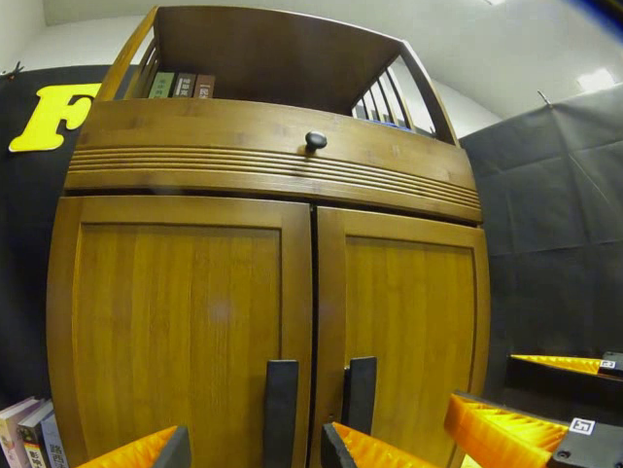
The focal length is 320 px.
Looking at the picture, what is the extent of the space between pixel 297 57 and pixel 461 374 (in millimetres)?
841

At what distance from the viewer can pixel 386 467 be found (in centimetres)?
7.9

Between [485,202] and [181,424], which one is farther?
[485,202]

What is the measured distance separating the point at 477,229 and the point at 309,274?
280 mm

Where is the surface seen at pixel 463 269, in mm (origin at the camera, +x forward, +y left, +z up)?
(389, -209, -45)

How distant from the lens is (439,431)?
317mm

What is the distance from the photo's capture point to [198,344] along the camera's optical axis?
261 mm

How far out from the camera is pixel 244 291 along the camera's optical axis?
290 millimetres

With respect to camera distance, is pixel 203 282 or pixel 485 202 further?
pixel 485 202

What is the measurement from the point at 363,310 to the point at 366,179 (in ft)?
0.571

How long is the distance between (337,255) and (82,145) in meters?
0.325

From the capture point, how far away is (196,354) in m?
0.258

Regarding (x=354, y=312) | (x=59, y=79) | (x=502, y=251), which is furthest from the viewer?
(x=502, y=251)

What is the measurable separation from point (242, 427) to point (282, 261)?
20.0cm

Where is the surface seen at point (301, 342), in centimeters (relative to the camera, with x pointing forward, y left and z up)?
(29.1, 0.7, -12.1)

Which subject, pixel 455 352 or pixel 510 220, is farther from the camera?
pixel 510 220

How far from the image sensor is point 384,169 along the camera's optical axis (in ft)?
1.264

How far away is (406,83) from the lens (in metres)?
1.521

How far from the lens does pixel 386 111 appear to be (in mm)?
823

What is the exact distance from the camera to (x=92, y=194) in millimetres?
269

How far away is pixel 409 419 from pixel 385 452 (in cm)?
28.4

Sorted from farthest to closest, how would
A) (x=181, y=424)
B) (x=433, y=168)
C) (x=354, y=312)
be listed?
1. (x=433, y=168)
2. (x=354, y=312)
3. (x=181, y=424)

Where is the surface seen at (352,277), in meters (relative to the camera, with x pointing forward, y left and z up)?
(0.330, -0.045, -0.052)
